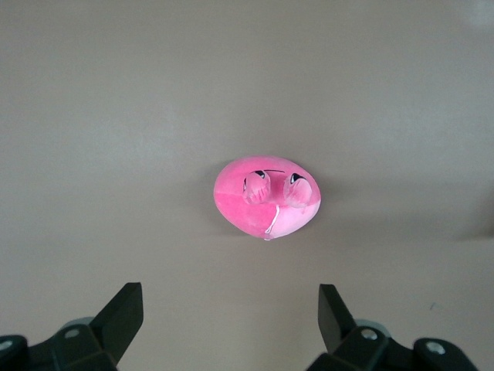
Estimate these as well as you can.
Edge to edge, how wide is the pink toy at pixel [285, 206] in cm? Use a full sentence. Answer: Side to side, the width of the pink toy at pixel [285, 206] is about 18.3 centimeters.
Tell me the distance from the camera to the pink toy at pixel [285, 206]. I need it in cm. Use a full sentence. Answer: From where the picture was taken, the pink toy at pixel [285, 206] is about 48.1 centimeters away.
